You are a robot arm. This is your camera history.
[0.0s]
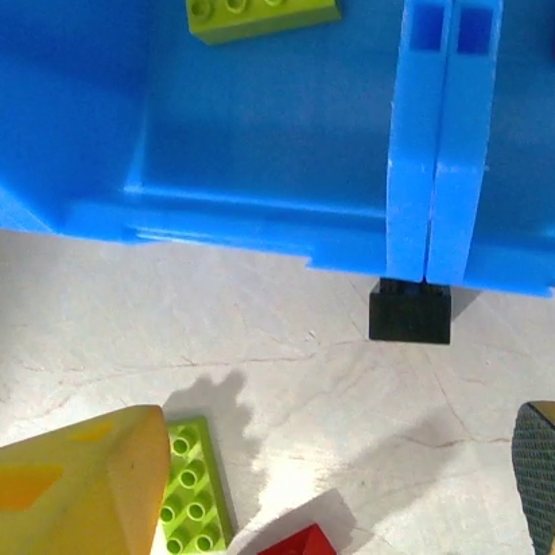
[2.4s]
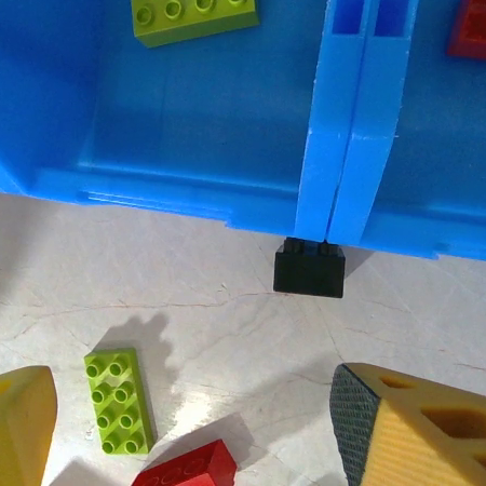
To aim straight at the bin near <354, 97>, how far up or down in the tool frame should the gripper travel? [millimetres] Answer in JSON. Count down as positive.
{"down_mm": -54}
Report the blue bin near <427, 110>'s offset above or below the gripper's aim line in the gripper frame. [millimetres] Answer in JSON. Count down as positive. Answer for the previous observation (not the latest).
{"down_mm": -44}
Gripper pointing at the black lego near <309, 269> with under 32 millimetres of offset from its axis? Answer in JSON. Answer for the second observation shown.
{"answer": false}
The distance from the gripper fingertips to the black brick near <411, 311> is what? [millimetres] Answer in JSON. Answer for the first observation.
{"answer_mm": 116}
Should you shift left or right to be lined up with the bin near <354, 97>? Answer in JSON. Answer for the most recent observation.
{"answer": "right"}
